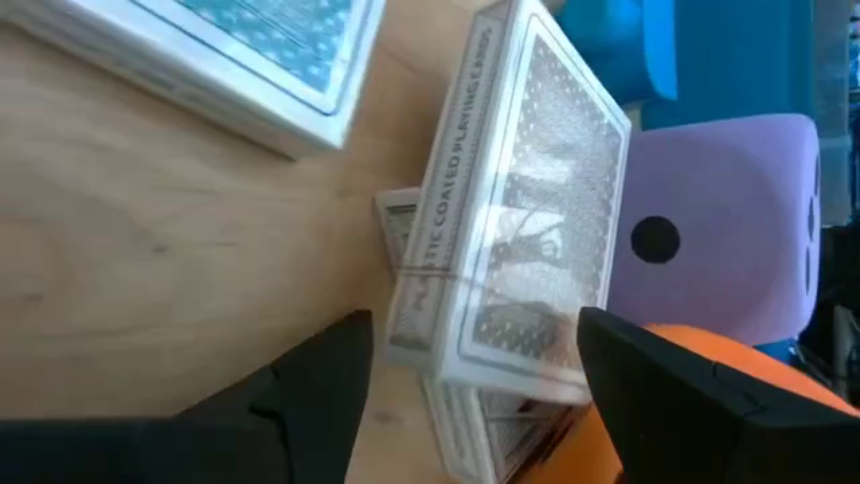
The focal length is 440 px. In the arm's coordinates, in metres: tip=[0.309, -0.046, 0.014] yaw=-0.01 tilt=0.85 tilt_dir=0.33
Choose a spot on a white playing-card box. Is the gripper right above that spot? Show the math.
White playing-card box: at (518, 230)
Spot straight below the gripper: (473, 322)
Offset right in the picture ≈ -0.001 m
Offset up in the picture ≈ 0.024 m
Picture right, in the arm's axes = (cos(yaw), sin(yaw)) = (cos(-0.01), sin(-0.01)) = (1.000, -0.010)
Picture up, in the arm's axes = (-sin(yaw), cos(yaw)) = (0.010, 1.000)
Move = offset right × picture right + offset up × picture up = -0.001 × (1.000, -0.010) + 0.024 × (0.010, 1.000) = (-0.001, 0.024) m
Goal = tip + move = (0.309, -0.046) + (-0.001, 0.024) = (0.308, -0.022) m
Distance to move = √((-0.001)² + 0.024²) = 0.024 m
Lined up (within 0.02 m)? 0.024 ≥ 0.02, so no
